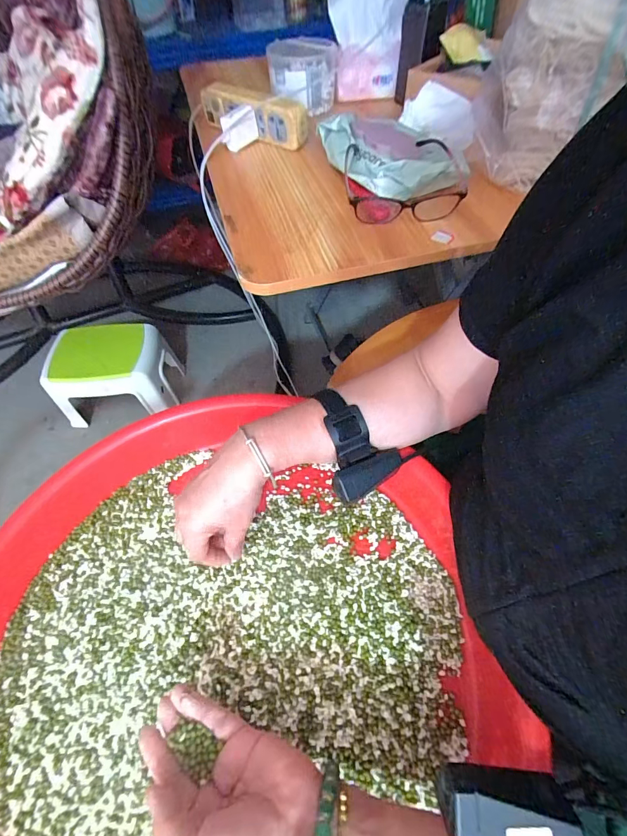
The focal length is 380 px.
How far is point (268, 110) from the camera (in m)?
0.575
